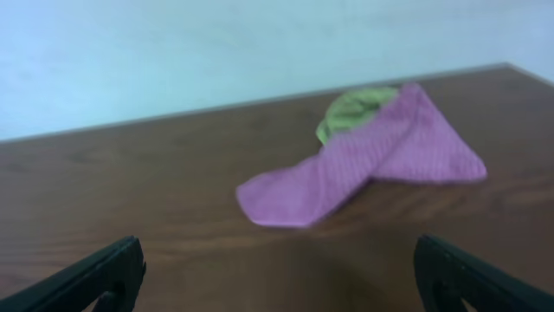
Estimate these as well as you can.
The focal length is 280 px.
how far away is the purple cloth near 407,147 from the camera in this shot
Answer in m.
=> 0.354 m
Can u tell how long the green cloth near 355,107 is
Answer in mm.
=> 119 mm
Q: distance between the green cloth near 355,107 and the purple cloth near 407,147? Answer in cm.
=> 8.9 cm
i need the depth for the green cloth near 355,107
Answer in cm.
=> 39.6 cm
